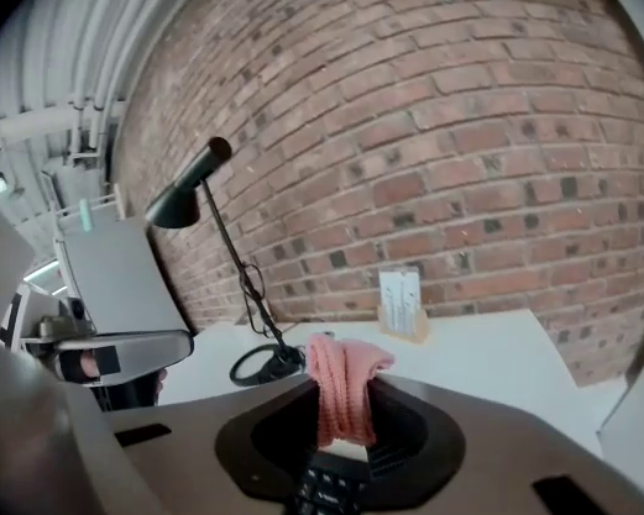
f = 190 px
Need depth of the pink cloth at (344,381) from the camera.
8.5 centimeters

Between the point at (477,178) and the point at (194,378), which is nearer the lens?
the point at (477,178)

Which is farther out, the point at (393,284) or the point at (328,292)?
the point at (328,292)

Could you check which is nearer to the camera, the point at (470,326) or the point at (449,310)?
the point at (470,326)

Determine the distance from the pink cloth at (344,381) to the point at (470,326).
35.0 centimeters

Check whether the distance from the camera to the point at (391,257) is below 22 centimeters.
nope

How far off is the point at (194,378) from the point at (391,257)?
63.5 centimeters

